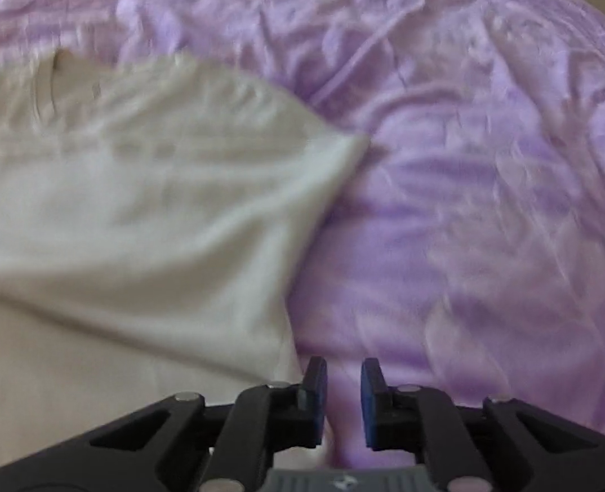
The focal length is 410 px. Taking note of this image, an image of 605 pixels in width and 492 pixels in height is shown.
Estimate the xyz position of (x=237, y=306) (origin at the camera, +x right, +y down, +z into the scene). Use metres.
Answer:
(-0.036, 0.032, 0.229)

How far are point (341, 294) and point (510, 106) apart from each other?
0.283 metres

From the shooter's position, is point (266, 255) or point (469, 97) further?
point (469, 97)

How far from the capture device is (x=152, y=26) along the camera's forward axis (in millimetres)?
425

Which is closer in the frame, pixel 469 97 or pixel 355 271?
pixel 355 271

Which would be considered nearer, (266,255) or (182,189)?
(266,255)

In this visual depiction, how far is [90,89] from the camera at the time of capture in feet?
1.176

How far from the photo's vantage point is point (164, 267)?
0.249m

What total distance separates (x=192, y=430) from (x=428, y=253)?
0.184 metres

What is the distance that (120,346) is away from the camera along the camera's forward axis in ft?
0.706

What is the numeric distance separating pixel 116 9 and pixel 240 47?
0.217m

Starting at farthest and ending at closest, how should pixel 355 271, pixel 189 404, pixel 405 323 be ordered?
pixel 355 271, pixel 405 323, pixel 189 404

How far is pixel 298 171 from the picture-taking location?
307 mm

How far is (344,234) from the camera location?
0.254 metres

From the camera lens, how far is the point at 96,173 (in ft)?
0.971

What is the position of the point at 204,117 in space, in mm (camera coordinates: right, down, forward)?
(-83, -106, 335)

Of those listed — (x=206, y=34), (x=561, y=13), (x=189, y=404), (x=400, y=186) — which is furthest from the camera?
(x=561, y=13)

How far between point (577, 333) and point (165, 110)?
34.9 centimetres

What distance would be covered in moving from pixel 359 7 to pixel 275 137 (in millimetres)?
307

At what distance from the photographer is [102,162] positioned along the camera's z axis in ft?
0.997

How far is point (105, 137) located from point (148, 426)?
30.3cm

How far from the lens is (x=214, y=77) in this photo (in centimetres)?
36.1

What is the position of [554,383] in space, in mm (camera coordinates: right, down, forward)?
(135, 74, 192)
